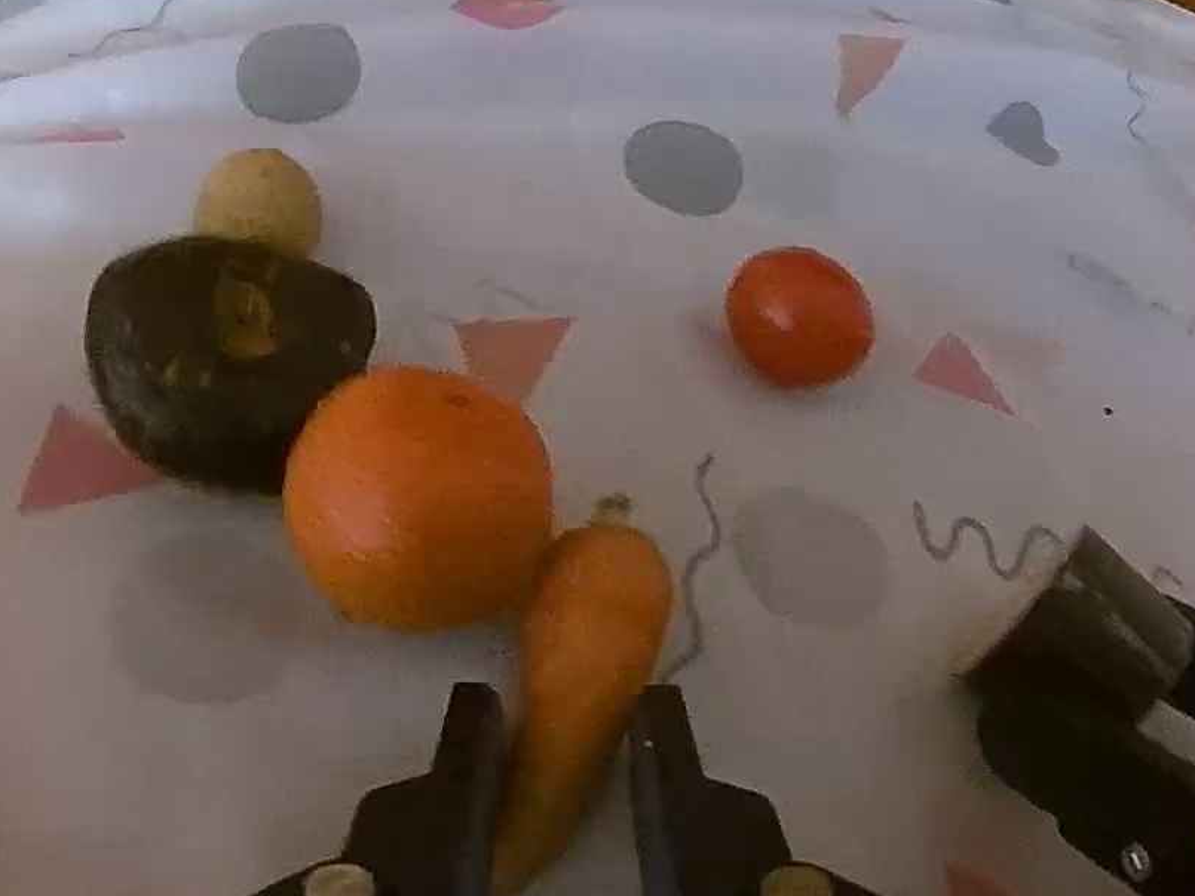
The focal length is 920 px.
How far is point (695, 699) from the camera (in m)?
0.139
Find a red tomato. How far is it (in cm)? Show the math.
Pixel: (793, 310)
Edge pixels: (777, 250), (822, 385)
Size in pixels = √((822 − 777)² + (385 − 250)²) = 142 px
Physical size ≈ 2.9 cm
Depth = focal length × physical size / size in pixels = 920 × 2.9 / 142 = 18.8 cm
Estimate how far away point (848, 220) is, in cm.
22.5
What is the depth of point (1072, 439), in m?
0.192
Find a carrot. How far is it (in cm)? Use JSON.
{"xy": [604, 591], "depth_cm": 12.7}
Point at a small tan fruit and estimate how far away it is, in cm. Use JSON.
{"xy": [257, 196], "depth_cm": 16.7}
